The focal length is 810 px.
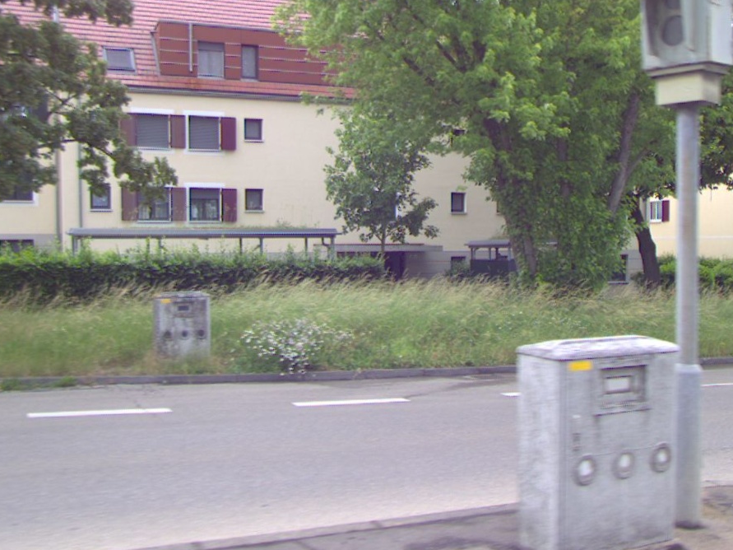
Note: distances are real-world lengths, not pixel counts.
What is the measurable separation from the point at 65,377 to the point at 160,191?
838cm

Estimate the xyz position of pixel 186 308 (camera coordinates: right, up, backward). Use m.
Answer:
(-2.64, -0.47, -11.83)

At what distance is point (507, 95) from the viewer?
49.5ft

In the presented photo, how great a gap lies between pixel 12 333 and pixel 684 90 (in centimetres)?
1034

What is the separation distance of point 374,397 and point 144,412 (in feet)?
9.41

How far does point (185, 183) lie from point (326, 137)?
6342mm

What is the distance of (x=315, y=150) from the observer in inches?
1360

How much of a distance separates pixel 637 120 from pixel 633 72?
594 inches

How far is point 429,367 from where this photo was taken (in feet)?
41.8

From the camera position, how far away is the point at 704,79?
14.5 feet

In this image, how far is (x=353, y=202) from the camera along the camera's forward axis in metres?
28.6

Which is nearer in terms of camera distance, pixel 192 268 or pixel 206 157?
pixel 192 268

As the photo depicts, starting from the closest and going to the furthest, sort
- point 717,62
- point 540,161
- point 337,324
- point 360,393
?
point 717,62
point 360,393
point 337,324
point 540,161

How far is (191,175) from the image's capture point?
3260 cm

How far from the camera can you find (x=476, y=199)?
37.6 metres

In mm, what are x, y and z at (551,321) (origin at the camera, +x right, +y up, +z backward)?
(3477, -835, -15314)

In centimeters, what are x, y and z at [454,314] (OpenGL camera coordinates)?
(162, -69, -1503)

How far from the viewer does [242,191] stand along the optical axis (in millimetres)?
33571

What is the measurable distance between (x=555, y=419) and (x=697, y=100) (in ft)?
6.21

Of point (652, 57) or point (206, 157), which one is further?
point (206, 157)

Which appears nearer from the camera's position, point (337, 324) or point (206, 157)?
point (337, 324)

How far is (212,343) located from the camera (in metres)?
11.9

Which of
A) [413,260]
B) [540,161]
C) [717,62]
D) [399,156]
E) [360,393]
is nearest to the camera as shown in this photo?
[717,62]
